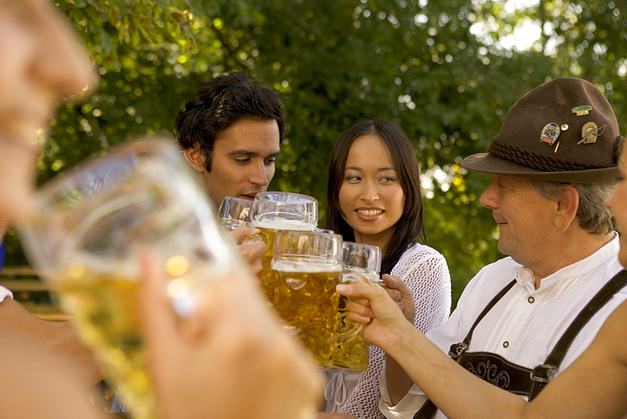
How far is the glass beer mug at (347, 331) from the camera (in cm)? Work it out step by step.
Edge pixels: (362, 243), (352, 372)
True size ≈ 37.7 cm
Size in the image = √((362 − 352)² + (372 − 243)²) = 129 px
Focal length ≈ 610 px
Depth = focal length × true size ÷ size in the image = 610 × 37.7 ÷ 129 = 178.3 cm
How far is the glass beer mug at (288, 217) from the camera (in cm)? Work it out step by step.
Edge pixels: (265, 191), (265, 293)
True size ≈ 31.0 cm
Size in the image = 293 − 191 = 102 px
Depth = focal length × true size ÷ size in the image = 610 × 31.0 ÷ 102 = 185.4 cm
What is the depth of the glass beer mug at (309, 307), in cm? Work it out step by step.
Edge pixels: (326, 233), (319, 366)
True size ≈ 34.7 cm
Size in the image = √((326 − 319)² + (366 − 233)²) = 133 px
Depth = focal length × true size ÷ size in the image = 610 × 34.7 ÷ 133 = 159.2 cm
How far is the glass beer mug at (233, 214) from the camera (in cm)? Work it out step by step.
Edge pixels: (228, 196), (228, 231)
True size ≈ 12.3 cm
Size in the image = 231 − 196 = 35 px
Depth = focal length × true size ÷ size in the image = 610 × 12.3 ÷ 35 = 214.4 cm
